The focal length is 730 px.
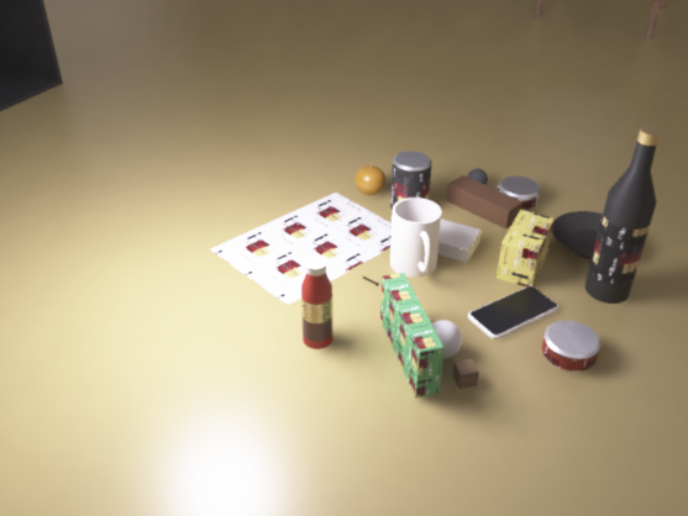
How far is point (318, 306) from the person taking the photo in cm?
105.0

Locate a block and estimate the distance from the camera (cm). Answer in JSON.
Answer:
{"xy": [483, 201], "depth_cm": 137.9}

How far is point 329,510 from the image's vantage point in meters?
0.87

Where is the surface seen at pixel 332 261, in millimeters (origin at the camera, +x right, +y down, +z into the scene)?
(-19, 6, 1281)

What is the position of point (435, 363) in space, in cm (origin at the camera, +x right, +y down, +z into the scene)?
(12.5, 14.4, 98.2)

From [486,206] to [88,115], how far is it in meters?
0.96

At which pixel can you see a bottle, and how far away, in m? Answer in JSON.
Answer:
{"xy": [316, 304], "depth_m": 1.047}

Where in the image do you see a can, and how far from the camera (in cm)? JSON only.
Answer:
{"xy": [571, 346], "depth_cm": 104.7}

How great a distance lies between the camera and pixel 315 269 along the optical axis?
102.1cm

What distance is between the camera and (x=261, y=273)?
49.28 inches

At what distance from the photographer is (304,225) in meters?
1.37

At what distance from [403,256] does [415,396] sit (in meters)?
0.29

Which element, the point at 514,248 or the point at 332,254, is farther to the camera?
the point at 332,254

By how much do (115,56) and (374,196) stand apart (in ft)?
3.26

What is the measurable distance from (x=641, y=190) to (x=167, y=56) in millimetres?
1437

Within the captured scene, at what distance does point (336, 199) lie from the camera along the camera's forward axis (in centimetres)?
145.2

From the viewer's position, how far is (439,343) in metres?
0.97

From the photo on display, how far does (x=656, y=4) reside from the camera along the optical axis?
223.4cm
